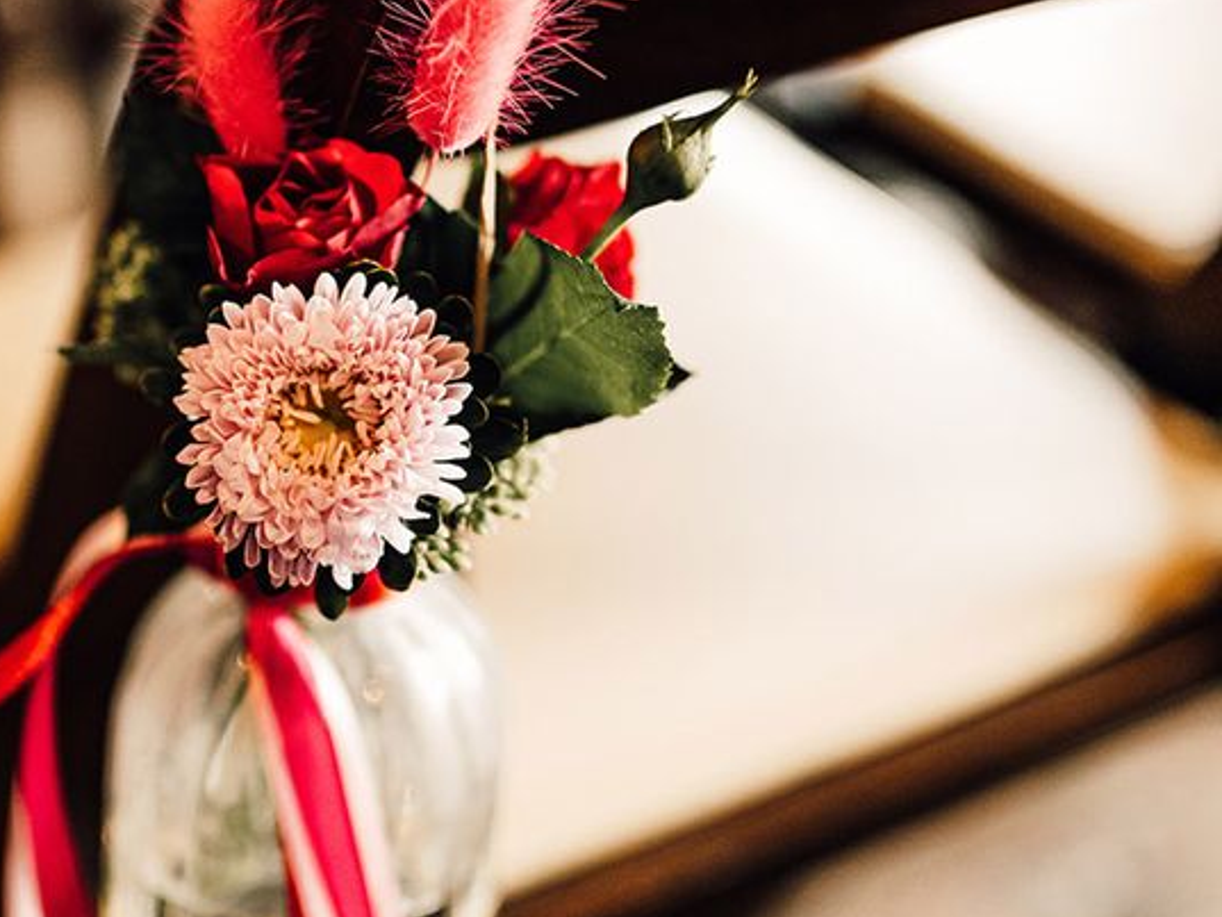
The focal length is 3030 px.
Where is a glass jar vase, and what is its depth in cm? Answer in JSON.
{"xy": [233, 856], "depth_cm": 60.6}
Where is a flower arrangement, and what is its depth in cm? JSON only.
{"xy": [372, 276], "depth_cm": 49.0}
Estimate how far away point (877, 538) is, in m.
0.745
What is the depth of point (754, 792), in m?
0.691
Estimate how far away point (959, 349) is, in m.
0.810
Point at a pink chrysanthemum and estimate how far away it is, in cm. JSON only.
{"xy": [324, 426], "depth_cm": 47.4}
